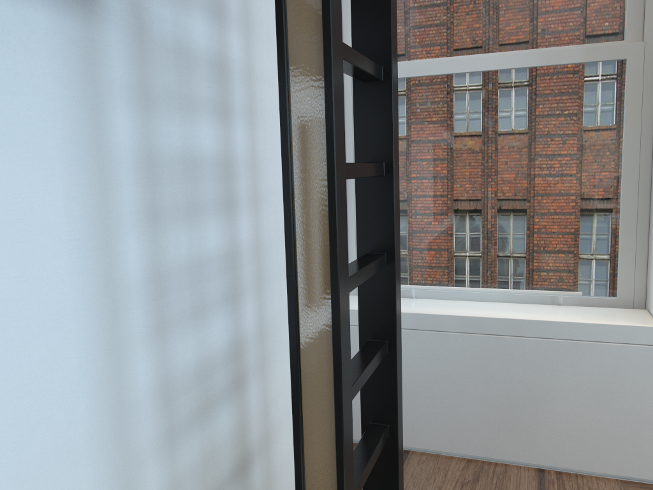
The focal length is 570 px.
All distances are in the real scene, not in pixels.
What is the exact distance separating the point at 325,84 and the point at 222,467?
1272 mm

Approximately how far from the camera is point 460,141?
9.03 feet

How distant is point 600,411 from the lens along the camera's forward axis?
94.2 inches

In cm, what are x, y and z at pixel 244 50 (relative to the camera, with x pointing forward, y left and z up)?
(189, 27, 65)

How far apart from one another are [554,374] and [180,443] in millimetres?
1632

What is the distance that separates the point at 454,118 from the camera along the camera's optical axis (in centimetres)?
275

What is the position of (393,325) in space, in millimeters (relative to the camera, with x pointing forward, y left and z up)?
(1703, -203, -241)

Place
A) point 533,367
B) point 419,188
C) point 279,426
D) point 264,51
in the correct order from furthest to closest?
1. point 419,188
2. point 533,367
3. point 279,426
4. point 264,51

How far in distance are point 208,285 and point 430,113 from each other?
1.59 metres

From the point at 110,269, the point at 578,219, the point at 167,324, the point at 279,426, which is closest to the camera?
the point at 110,269

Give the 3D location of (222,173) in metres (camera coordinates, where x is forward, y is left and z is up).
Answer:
(1.77, 0.33, 0.22)

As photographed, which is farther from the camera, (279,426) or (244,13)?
(279,426)

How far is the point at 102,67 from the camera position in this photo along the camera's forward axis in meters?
1.27

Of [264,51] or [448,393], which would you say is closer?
[264,51]

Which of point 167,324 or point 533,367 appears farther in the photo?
point 533,367

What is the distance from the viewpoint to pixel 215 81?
5.64 ft

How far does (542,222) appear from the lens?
8.78 feet

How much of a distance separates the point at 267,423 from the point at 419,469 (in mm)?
839

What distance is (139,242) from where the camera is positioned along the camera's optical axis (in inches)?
54.9

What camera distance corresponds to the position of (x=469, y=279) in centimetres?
283

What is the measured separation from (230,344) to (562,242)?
1.68m

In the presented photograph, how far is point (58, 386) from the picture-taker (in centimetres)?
116

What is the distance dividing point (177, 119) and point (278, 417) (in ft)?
4.04
